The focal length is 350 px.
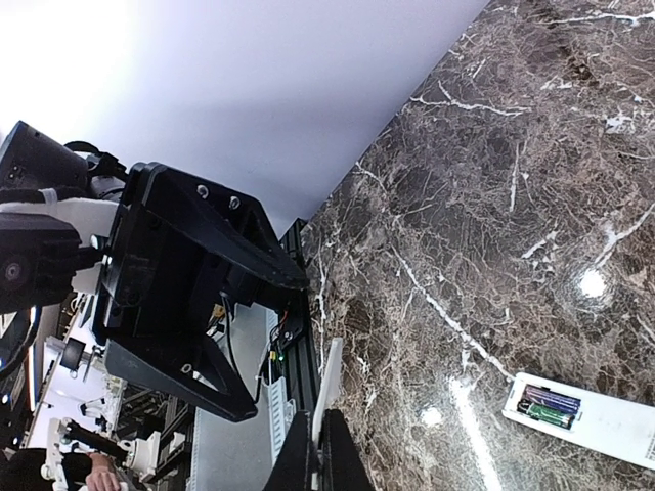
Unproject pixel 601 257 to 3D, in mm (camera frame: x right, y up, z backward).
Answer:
(220, -8, -210)

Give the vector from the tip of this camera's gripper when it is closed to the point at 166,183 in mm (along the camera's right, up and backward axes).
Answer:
(-65, 79, -45)

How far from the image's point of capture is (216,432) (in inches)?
25.30

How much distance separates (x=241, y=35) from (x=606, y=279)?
0.628m

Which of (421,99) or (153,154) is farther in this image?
(153,154)

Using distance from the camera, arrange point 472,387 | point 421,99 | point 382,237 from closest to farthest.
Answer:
point 472,387, point 382,237, point 421,99

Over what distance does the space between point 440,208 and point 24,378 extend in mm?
4141

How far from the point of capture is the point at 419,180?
46.3 cm

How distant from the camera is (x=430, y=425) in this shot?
0.280 m

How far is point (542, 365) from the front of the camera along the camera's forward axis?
0.219 metres

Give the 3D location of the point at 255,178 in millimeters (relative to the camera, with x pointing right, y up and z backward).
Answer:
(-128, 139, -705)

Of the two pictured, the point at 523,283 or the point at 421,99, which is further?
the point at 421,99

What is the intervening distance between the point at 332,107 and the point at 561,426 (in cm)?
60.9

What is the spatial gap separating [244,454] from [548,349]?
49.7cm

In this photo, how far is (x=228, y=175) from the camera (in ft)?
2.280

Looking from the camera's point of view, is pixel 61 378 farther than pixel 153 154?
Yes

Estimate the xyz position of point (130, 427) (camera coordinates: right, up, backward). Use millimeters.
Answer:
(-1579, -1525, -2402)

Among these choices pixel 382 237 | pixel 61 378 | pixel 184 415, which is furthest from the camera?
pixel 61 378

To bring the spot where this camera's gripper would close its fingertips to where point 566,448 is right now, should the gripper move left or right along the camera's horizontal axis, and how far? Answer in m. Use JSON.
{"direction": "right", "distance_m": 0.172}

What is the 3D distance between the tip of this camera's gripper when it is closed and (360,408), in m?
0.303

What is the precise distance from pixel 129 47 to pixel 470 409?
2.435 ft

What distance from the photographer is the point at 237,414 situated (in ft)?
0.441

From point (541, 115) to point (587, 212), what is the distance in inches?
5.59

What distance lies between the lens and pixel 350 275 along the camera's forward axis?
50.4 centimetres

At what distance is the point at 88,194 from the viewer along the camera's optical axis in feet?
0.650

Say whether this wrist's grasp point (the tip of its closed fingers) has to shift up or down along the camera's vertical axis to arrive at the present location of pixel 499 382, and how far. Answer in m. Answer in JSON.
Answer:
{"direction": "down", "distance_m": 0.059}

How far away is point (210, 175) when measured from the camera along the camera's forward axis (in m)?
0.691
